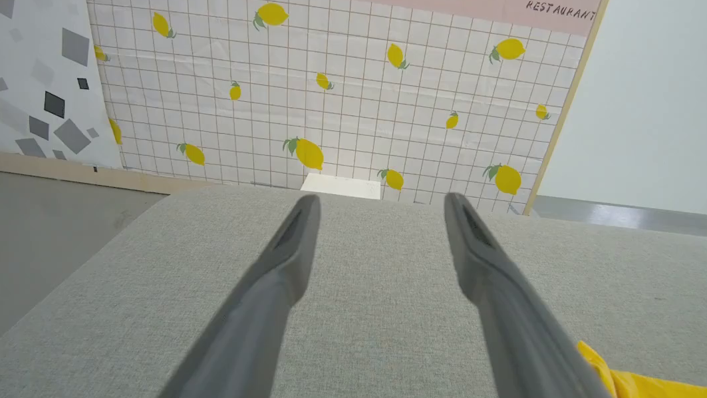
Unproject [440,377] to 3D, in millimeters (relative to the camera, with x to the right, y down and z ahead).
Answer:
(63, 129, 238)

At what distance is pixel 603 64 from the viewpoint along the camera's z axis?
93.7 cm

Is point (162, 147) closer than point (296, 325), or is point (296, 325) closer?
point (296, 325)

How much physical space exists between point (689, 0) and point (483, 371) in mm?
1278

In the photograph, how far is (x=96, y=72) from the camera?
2.910ft

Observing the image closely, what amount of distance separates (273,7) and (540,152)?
2.688ft

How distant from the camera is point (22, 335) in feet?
0.808

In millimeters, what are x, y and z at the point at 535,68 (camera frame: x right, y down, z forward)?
(471, -337, 802)

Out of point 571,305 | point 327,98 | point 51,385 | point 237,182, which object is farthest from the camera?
point 237,182

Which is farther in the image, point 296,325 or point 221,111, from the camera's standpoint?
point 221,111

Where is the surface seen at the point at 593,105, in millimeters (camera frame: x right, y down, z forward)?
(783, -305, 1001)

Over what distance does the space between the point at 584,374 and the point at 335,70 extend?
0.869 meters

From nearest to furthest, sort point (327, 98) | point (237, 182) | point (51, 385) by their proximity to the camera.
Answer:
point (51, 385) → point (327, 98) → point (237, 182)

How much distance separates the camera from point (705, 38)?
875 mm

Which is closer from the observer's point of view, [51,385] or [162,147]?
[51,385]

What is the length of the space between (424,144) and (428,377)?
0.760 m

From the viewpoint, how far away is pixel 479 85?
83.3cm

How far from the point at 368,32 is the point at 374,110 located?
0.649ft

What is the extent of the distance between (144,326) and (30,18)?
105.1 centimetres

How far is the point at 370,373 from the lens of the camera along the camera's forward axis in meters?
0.238

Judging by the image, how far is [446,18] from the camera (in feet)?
2.499

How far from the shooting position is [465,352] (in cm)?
25.6

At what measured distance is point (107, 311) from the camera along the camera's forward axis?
275 millimetres
